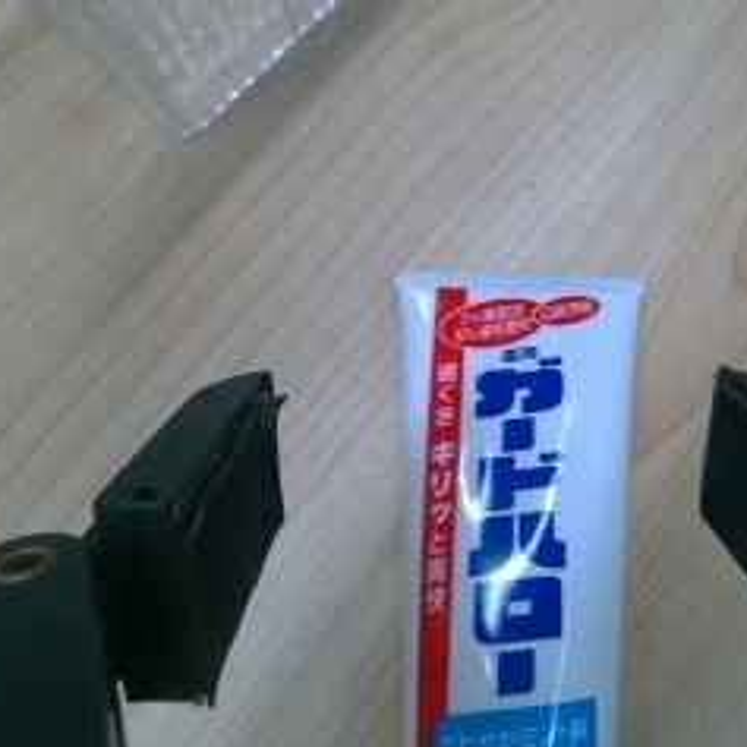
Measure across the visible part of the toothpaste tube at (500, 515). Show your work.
True span ≈ 4.7 cm
Edge pixels: (408, 515), (622, 515)
Span in pixels = 622 - 408 = 214 px
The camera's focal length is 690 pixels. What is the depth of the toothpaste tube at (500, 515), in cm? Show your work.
Distance from the camera = focal length · true span / span in pixels = 690 · 4.7 / 214 = 15.2 cm
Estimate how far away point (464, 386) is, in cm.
15.7
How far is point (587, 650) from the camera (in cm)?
14.1
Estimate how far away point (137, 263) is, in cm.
19.1
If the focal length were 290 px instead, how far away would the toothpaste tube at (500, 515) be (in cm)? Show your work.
Distance from the camera = focal length · true span / span in pixels = 290 · 4.7 / 214 = 6.4 cm
